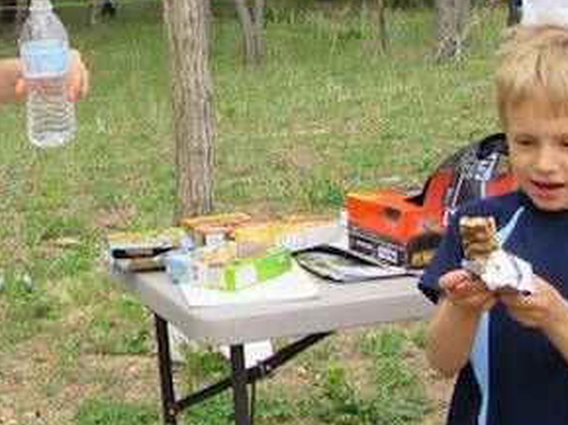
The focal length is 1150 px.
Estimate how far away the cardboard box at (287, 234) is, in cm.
303.1
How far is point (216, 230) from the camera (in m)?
2.963
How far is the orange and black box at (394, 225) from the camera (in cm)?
282.2
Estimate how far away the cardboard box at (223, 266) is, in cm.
265.2
